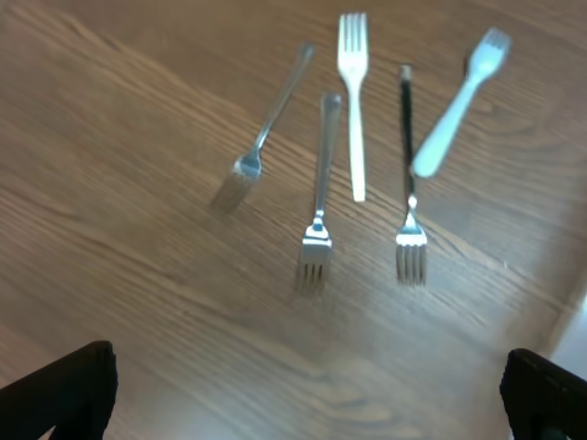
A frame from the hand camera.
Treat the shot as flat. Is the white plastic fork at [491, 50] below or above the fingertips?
above
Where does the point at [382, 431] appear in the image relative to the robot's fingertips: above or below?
below
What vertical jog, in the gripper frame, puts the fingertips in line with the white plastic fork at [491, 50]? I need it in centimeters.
up by 5.4
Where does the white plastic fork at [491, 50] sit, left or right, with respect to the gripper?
right
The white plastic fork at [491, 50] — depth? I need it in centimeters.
36.4
